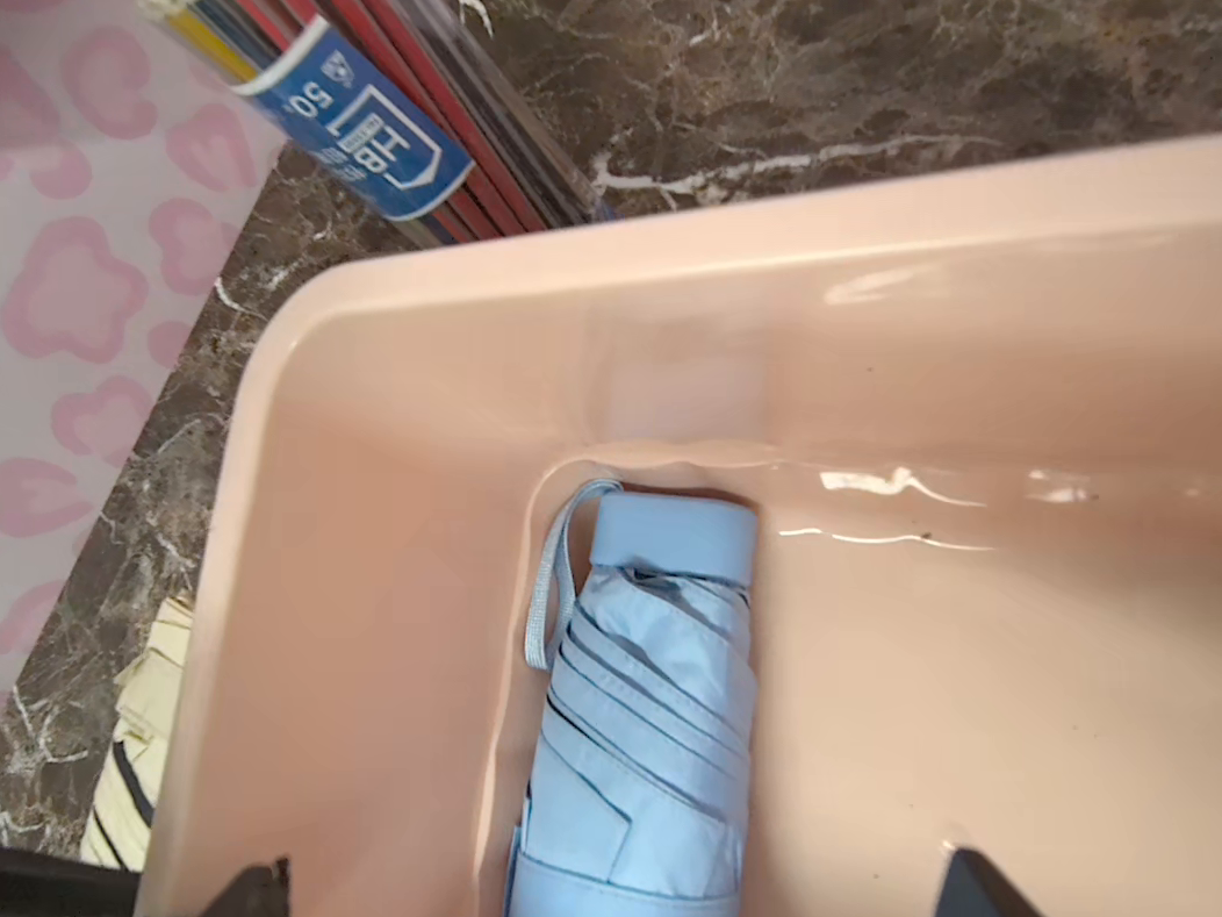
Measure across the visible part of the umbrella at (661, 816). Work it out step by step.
Real size ~ 6.2 cm
Endpoints: (525, 804), (748, 824)
Apparent size = sqrt((748 - 525)**2 + (824 - 804)**2) = 224 px
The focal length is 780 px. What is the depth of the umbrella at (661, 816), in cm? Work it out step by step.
Distance = focal length * real size / apparent size = 780 * 6.2 / 224 = 21.6 cm
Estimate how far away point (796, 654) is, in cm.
24.0
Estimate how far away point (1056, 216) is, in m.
0.12
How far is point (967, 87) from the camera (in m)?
0.29
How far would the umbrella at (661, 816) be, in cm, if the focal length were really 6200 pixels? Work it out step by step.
Distance = focal length * real size / apparent size = 6200 * 6.2 / 224 = 171.6 cm
